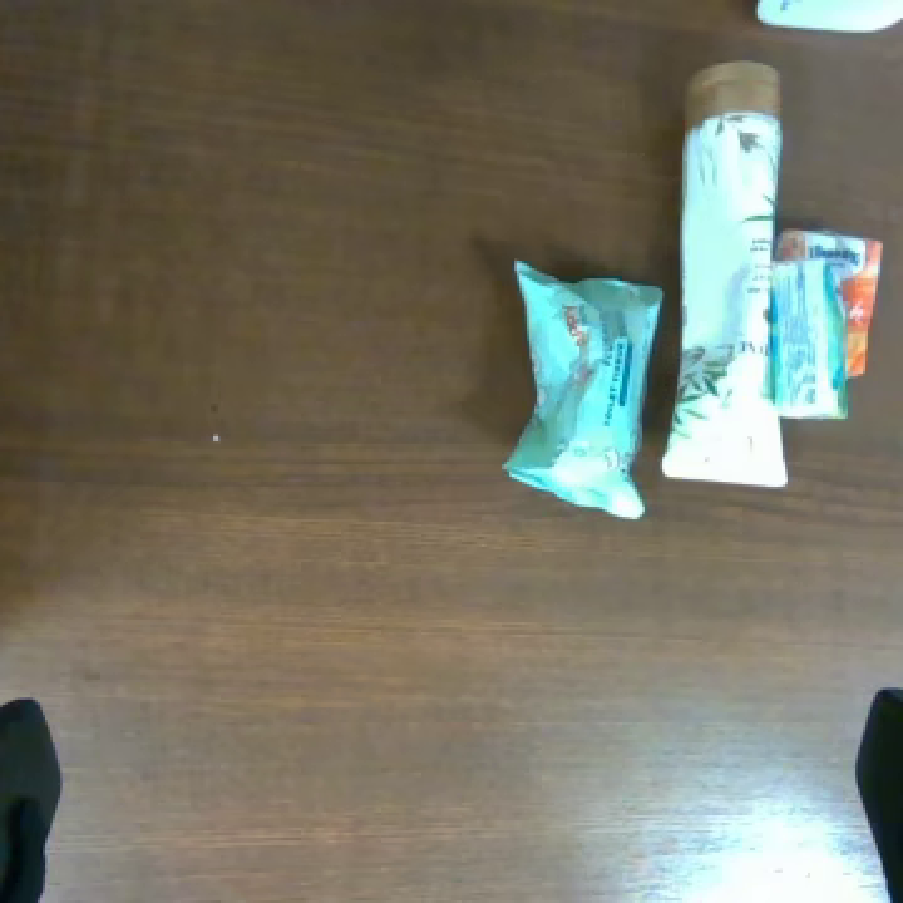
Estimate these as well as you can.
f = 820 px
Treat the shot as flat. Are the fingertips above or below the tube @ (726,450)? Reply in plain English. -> In the shot, the fingertips are below the tube @ (726,450).
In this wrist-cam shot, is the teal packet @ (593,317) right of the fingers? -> Yes
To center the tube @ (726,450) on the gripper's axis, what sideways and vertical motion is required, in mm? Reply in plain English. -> You'd move 129mm right and 104mm down.
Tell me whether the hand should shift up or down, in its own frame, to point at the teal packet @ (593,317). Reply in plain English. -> Go down.
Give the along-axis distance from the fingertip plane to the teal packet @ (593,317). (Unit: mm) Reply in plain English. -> Around 307mm to go.
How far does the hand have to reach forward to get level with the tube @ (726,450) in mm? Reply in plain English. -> 291mm in the pointing direction.
